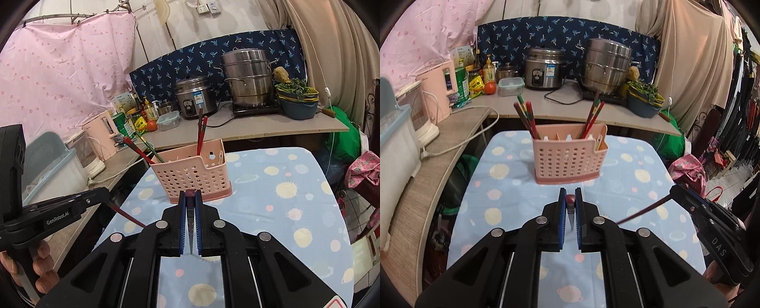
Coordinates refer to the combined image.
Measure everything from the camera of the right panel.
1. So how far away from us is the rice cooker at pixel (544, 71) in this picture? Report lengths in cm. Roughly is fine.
72 cm.
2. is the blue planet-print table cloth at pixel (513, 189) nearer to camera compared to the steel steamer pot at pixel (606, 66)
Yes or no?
Yes.
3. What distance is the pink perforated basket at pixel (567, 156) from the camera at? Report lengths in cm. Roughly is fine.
33 cm.
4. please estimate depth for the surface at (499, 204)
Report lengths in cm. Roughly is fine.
32 cm.
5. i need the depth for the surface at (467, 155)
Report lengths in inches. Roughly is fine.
24 in.
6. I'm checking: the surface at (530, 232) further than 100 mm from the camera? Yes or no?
No.
